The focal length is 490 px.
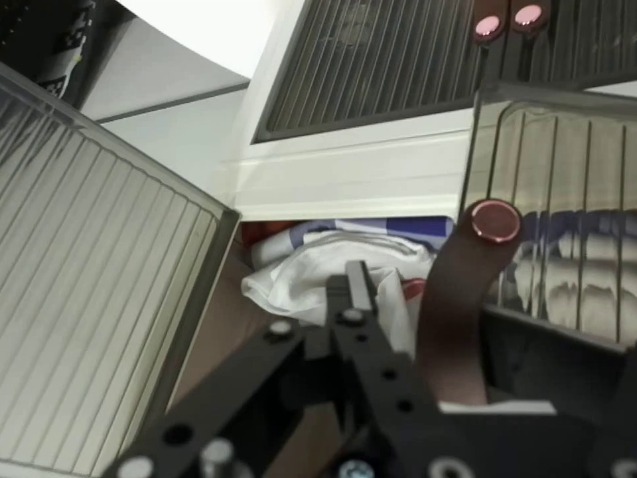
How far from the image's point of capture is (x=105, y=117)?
4.224ft

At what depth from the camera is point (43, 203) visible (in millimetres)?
297

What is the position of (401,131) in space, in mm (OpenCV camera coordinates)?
(54, -70, 318)

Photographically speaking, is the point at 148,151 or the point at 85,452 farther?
the point at 148,151

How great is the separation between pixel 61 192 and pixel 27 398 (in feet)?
0.41

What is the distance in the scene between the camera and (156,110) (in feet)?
3.85

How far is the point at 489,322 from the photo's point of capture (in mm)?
136

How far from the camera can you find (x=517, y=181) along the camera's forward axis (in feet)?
0.84

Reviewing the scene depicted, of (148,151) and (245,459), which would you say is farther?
(148,151)

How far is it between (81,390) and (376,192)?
22.3cm

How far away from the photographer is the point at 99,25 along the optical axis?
1662 mm

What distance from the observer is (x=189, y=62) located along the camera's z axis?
1.20m

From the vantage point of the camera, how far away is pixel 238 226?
38.9cm

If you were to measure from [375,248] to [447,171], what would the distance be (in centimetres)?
8.7

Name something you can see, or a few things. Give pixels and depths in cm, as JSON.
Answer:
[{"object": "brown handle", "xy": [452, 312], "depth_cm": 14.7}]

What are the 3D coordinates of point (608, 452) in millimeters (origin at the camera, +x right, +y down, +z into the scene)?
(45, 33, 76)

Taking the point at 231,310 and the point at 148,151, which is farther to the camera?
the point at 148,151

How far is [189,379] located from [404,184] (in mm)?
235
